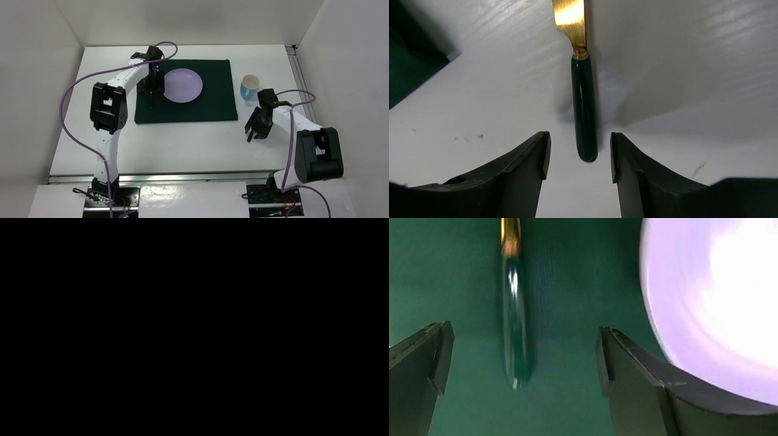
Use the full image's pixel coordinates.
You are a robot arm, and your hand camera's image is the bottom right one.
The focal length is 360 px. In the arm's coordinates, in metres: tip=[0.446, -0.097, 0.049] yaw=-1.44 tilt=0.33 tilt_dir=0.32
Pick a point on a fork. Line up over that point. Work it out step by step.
Fork: pixel (509, 246)
Spot straight below the gripper: (526, 304)
Gap right in the picture ≈ -0.006 m
Gap up in the picture ≈ 0.032 m
Picture right, in the arm's axes = (cos(yaw), sin(yaw)) = (cos(-1.44), sin(-1.44)) = (0.130, -0.991)
Picture up, in the arm's axes = (-sin(yaw), cos(yaw)) = (0.991, 0.130)
Move = gap right × picture right + gap up × picture up = -0.006 × (0.130, -0.991) + 0.032 × (0.991, 0.130) = (0.031, 0.010) m
New position = tip + move = (0.446, -0.097) + (0.031, 0.010) = (0.477, -0.087) m
Distance to move = √(0.031² + 0.010²) = 0.033 m
Already lined up (within 0.02 m)? 0.033 ≥ 0.02, so no
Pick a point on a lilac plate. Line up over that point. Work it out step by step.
Lilac plate: pixel (735, 255)
Spot straight below the gripper: (526, 304)
Gap right in the picture ≈ 0.086 m
Gap up in the picture ≈ 0.032 m
Picture right, in the arm's axes = (cos(yaw), sin(yaw)) = (cos(-1.44), sin(-1.44)) = (0.130, -0.991)
Picture up, in the arm's axes = (-sin(yaw), cos(yaw)) = (0.991, 0.130)
Move = gap right × picture right + gap up × picture up = 0.086 × (0.130, -0.991) + 0.032 × (0.991, 0.130) = (0.043, -0.081) m
New position = tip + move = (0.446, -0.097) + (0.043, -0.081) = (0.489, -0.178) m
Distance to move = √(0.043² + (-0.081)²) = 0.092 m
Already lined up (within 0.02 m)? 0.092 ≥ 0.02, so no
